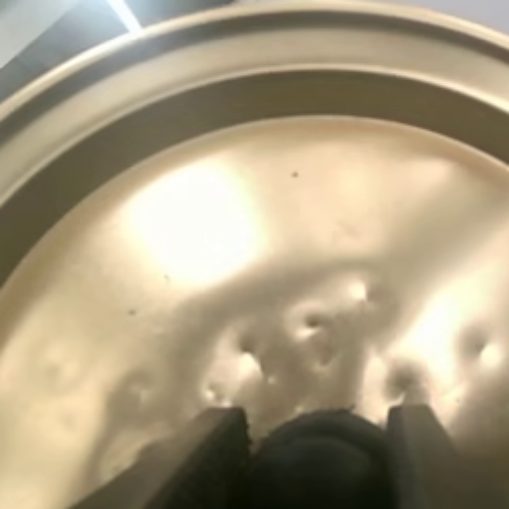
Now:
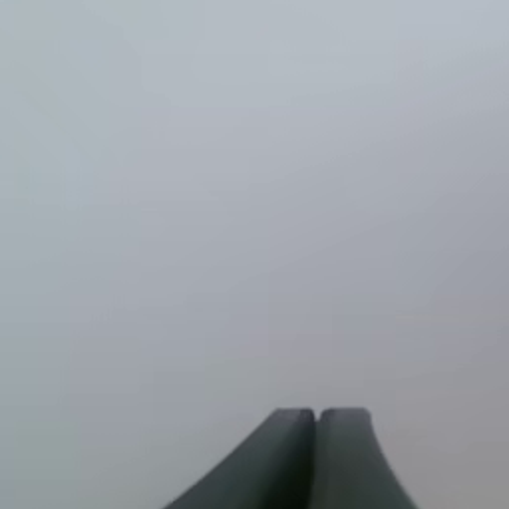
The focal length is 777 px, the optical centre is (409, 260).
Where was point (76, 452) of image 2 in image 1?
out of view
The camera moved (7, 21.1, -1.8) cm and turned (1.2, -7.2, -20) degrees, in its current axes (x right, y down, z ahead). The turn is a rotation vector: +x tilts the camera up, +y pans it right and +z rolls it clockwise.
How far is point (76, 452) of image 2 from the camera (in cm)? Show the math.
In image 1: out of view, so can't triangulate
Estimated depth ≈ 54.7 cm
